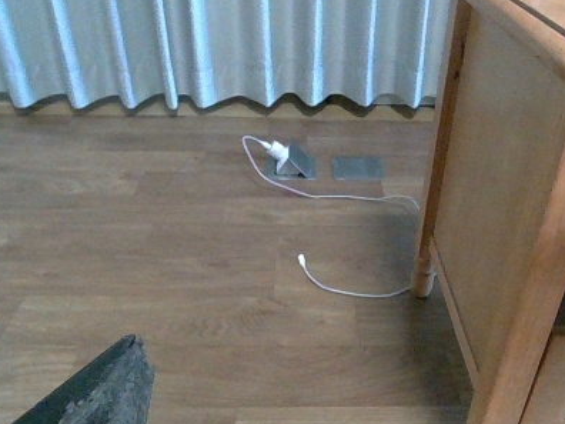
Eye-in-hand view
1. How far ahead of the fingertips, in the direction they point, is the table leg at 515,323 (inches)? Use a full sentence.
In the gripper's forward direction, the gap from the tips to the table leg at 515,323 measures 12.3 in.
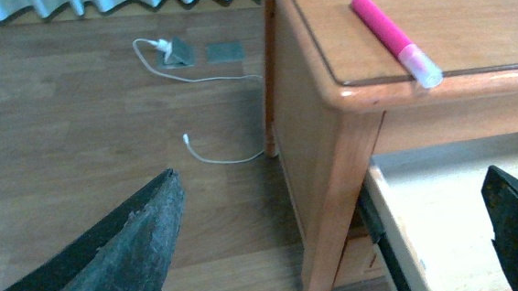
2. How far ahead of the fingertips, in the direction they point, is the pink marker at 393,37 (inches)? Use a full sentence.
In the gripper's forward direction, the gap from the tips to the pink marker at 393,37 measures 8.1 in.
